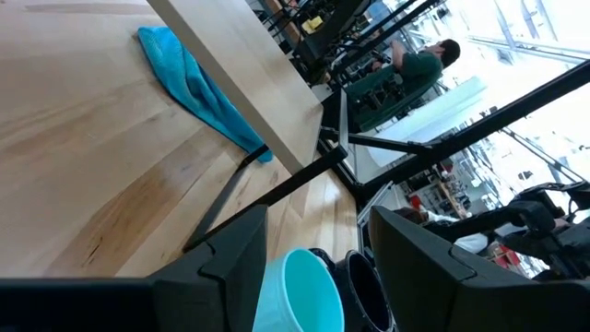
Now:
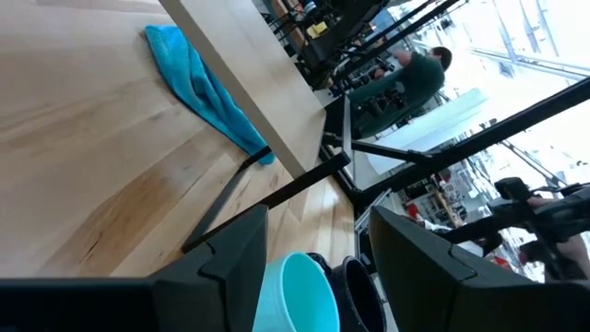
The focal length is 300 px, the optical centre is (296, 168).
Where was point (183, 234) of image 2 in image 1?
[185, 235]
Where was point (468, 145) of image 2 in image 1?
[468, 134]
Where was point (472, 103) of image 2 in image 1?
[471, 92]
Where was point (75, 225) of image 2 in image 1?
[75, 230]
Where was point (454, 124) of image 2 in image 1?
[453, 113]
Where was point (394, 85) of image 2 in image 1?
[392, 77]
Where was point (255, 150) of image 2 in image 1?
[254, 148]
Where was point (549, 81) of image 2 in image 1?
[549, 66]
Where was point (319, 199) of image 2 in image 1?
[320, 194]
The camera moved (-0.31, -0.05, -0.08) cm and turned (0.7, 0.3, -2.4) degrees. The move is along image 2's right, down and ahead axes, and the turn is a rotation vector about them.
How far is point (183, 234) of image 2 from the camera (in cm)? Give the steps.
Same point in image 1: (185, 235)
Lens distortion: small
Without the rotation = (185, 235) rotated by (-0.7, -0.3, 2.4) degrees = (180, 234)
Disparity in x = 180 - 183 = -3 px, too small to triangulate
Depth ≈ 29.9 cm
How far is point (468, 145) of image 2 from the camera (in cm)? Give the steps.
Same point in image 1: (468, 134)
Lens distortion: small
Without the rotation = (468, 134) rotated by (-0.7, -0.3, 2.4) degrees = (467, 145)
Disparity in x = 467 - 468 = -1 px, too small to triangulate
Depth ≈ 74.4 cm
